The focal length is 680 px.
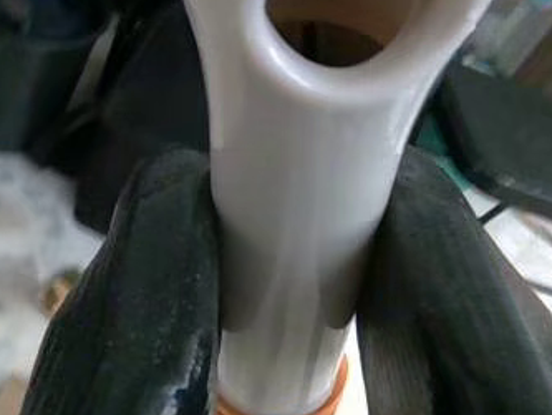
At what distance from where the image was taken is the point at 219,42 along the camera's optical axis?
2.38 inches

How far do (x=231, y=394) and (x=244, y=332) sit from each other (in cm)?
1.8

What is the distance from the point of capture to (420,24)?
0.062 m

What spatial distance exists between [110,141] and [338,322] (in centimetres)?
87.7

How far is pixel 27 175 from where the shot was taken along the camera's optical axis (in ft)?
3.514

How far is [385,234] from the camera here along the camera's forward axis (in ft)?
0.260

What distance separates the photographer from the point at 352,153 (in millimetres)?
67

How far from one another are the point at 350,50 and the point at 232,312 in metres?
0.039

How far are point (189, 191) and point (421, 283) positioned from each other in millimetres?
27

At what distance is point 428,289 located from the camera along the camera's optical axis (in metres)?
0.068

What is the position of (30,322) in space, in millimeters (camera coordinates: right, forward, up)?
(-336, 920, -157)

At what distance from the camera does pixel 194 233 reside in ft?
0.237

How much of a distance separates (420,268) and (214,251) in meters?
0.022

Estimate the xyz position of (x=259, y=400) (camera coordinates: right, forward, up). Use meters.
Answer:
(-0.003, 0.105, -0.029)

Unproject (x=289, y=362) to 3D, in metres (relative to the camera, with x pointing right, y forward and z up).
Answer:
(0.002, 0.097, -0.021)

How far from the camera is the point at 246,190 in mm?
72

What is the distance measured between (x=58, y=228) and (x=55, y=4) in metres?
0.344

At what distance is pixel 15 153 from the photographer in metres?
1.079
